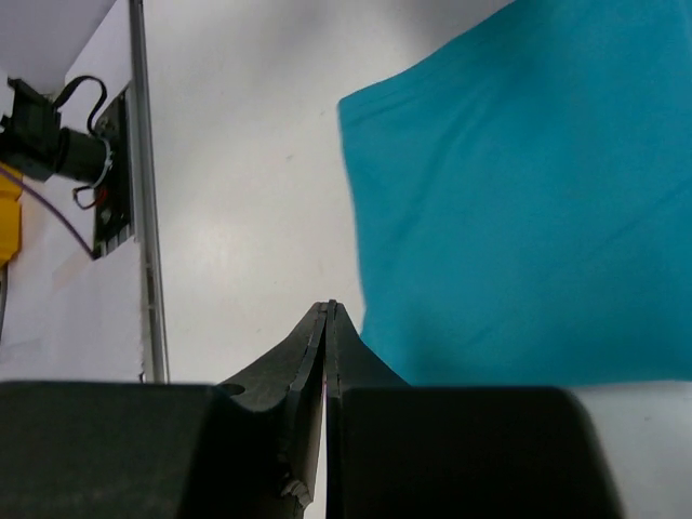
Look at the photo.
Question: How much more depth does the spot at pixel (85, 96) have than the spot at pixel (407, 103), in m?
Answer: 0.41 m.

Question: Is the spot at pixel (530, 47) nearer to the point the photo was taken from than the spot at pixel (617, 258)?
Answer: Nope.

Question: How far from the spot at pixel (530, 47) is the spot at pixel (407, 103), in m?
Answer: 0.07 m.

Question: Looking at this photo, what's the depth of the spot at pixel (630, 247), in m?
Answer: 0.17 m.

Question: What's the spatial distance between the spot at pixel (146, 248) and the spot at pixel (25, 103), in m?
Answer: 0.20 m.

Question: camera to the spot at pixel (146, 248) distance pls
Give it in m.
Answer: 0.48 m.

